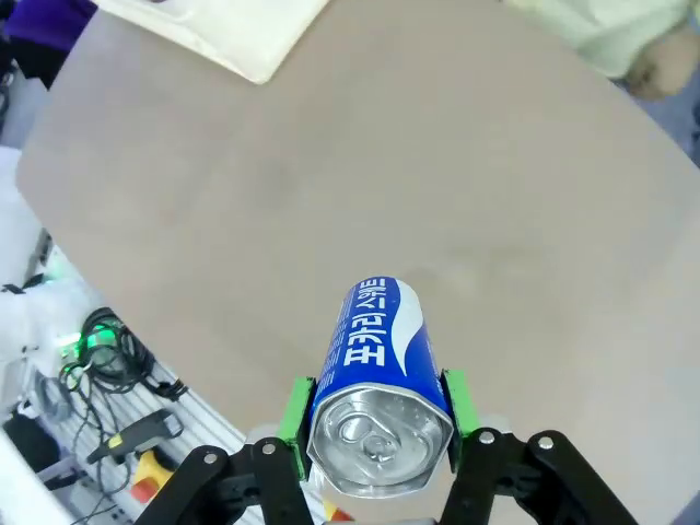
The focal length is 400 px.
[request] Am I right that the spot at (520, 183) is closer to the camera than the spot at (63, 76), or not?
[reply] Yep.
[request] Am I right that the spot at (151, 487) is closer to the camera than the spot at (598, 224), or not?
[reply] Nope.
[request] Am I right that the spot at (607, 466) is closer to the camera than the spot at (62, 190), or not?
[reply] Yep.
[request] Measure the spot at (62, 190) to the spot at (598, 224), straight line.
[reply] 28.7 inches.
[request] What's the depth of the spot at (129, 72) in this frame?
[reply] 18.1 inches.
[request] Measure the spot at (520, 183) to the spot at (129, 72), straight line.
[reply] 21.2 inches.
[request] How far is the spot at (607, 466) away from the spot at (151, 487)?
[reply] 27.2 inches.
